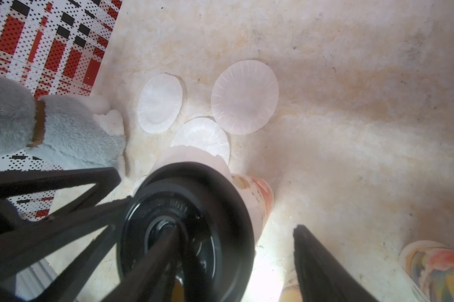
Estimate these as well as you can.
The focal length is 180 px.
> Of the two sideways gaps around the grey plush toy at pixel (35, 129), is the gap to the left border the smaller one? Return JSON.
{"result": "yes"}
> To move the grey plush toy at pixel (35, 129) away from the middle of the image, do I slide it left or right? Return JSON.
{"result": "left"}
